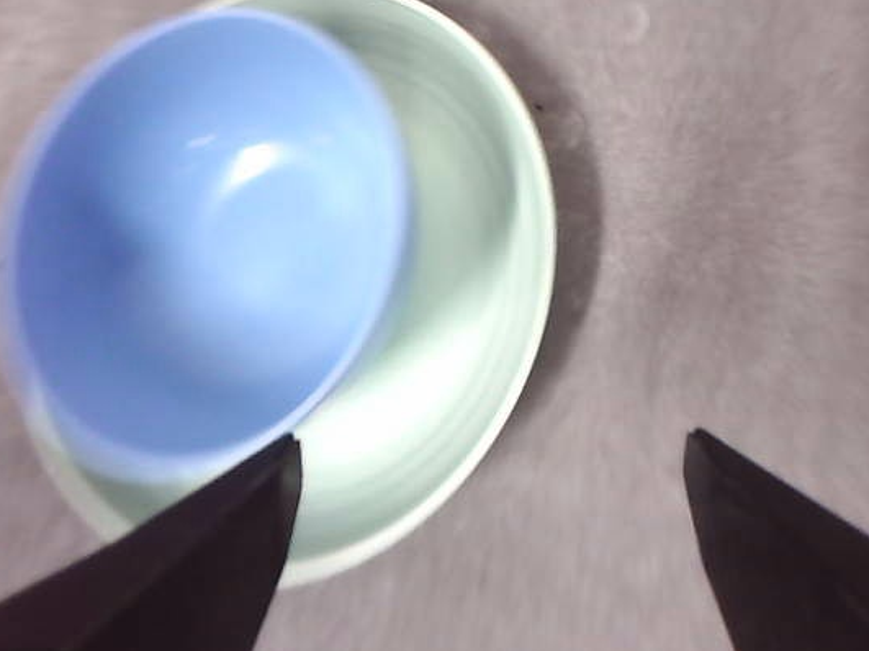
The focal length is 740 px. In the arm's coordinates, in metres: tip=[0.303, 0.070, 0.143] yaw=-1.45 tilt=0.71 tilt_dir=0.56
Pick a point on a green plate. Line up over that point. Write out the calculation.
Green plate: pixel (416, 416)
Spot straight below the gripper: (618, 465)
Offset right in the picture ≈ -0.067 m
Offset up in the picture ≈ 0.016 m
Picture right, in the arm's axes = (cos(yaw), sin(yaw)) = (cos(-1.45), sin(-1.45)) = (0.121, -0.993)
Picture up, in the arm's axes = (-sin(yaw), cos(yaw)) = (0.993, 0.121)
Move = offset right × picture right + offset up × picture up = -0.067 × (0.121, -0.993) + 0.016 × (0.993, 0.121) = (0.008, 0.068) m
New position = tip + move = (0.303, 0.070) + (0.008, 0.068) = (0.311, 0.138) m
Distance to move = √(0.008² + 0.068²) = 0.068 m
Lined up already (within 0.02 m)? 0.068 ≥ 0.02, so no
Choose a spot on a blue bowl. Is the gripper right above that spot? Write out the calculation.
Blue bowl: pixel (205, 236)
Spot straight below the gripper: (618, 465)
Offset right in the picture ≈ -0.152 m
Offset up in the picture ≈ 0.085 m
Picture right, in the arm's axes = (cos(yaw), sin(yaw)) = (cos(-1.45), sin(-1.45)) = (0.121, -0.993)
Picture up, in the arm's axes = (-sin(yaw), cos(yaw)) = (0.993, 0.121)
Move = offset right × picture right + offset up × picture up = -0.152 × (0.121, -0.993) + 0.085 × (0.993, 0.121) = (0.066, 0.161) m
New position = tip + move = (0.303, 0.070) + (0.066, 0.161) = (0.369, 0.231) m
Distance to move = √(0.066² + 0.161²) = 0.174 m
Lined up (within 0.02 m)? 0.174 ≥ 0.02, so no
